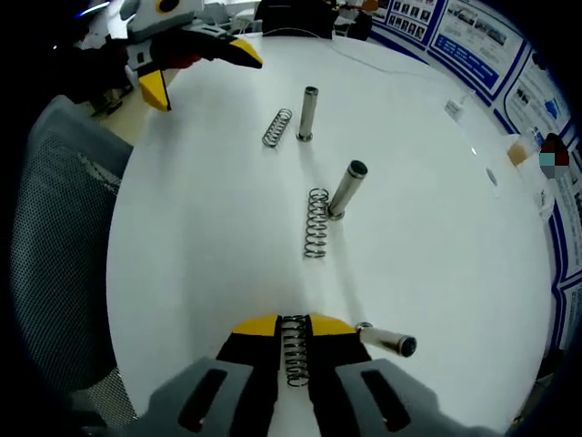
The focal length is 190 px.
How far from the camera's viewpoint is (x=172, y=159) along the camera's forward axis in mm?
164

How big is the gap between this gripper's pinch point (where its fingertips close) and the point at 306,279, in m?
0.024

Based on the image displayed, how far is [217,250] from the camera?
135 millimetres

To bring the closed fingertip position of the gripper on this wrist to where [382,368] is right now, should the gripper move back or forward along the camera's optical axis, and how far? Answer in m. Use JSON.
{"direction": "back", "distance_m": 0.077}

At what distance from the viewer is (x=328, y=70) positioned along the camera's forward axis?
26.3 centimetres

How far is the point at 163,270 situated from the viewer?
0.124 meters

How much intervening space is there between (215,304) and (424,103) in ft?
1.536

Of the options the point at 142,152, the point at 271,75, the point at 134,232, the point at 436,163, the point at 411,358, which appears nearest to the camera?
the point at 411,358

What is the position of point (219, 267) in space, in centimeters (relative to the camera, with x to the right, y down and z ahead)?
(-5.4, 3.1, 13.0)

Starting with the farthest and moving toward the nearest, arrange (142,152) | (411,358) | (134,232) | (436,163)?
(436,163), (142,152), (134,232), (411,358)

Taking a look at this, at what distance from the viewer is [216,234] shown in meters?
0.139

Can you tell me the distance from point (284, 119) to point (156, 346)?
9.89 inches

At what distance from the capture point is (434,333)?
118 millimetres

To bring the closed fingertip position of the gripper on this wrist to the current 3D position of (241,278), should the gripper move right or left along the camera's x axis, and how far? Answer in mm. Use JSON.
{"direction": "left", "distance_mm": 41}

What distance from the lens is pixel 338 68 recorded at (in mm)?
272

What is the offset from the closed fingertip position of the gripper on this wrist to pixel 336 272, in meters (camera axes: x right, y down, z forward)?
(0.027, -0.027, 0.010)

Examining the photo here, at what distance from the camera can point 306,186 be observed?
160 mm

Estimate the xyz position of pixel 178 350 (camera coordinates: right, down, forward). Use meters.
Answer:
(-0.087, 0.094, 0.102)

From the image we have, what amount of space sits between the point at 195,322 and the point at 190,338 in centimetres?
1.4

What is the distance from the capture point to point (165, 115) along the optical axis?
0.194m

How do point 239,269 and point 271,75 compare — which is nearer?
point 239,269

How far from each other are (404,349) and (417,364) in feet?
0.307

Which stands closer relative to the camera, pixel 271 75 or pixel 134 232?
pixel 134 232

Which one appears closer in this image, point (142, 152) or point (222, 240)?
point (222, 240)

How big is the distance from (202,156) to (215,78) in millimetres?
196

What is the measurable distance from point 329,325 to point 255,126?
196mm

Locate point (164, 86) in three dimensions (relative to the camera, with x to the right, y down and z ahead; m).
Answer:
(-0.106, -0.114, 0.097)
